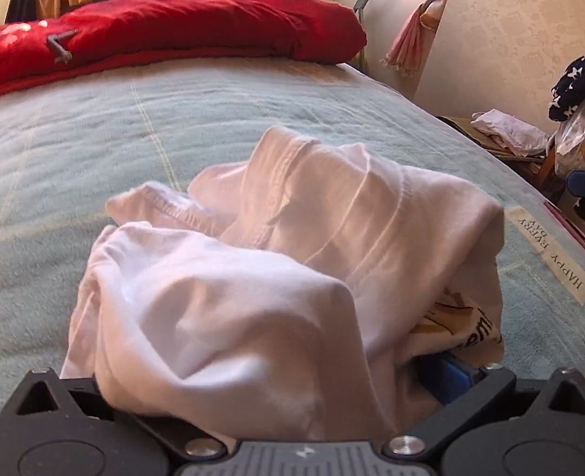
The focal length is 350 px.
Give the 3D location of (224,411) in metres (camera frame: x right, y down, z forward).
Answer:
(-0.015, 0.037, 0.067)

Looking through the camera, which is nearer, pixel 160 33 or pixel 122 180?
pixel 122 180

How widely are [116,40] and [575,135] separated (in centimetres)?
116.6

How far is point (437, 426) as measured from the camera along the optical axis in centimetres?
6.1

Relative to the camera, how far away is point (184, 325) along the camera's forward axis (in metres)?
0.08

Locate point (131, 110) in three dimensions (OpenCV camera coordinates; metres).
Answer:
(-0.219, -0.176, 0.414)

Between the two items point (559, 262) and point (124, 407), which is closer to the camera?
point (124, 407)

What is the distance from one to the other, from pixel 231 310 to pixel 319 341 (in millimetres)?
24

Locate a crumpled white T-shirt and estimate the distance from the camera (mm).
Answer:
(309, 228), 131 mm

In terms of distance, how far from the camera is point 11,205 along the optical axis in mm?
234

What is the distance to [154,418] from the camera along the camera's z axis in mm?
68

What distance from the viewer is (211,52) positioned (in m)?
0.69

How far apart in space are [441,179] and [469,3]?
6.298 feet

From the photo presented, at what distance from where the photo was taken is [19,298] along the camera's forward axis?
0.17 metres

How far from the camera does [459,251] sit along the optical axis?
0.388ft

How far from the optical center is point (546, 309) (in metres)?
0.27

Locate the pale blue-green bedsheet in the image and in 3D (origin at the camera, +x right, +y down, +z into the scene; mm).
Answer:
[53,159], at (-255, -89, 300)

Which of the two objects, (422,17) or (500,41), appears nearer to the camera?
(500,41)

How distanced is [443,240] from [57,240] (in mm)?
246
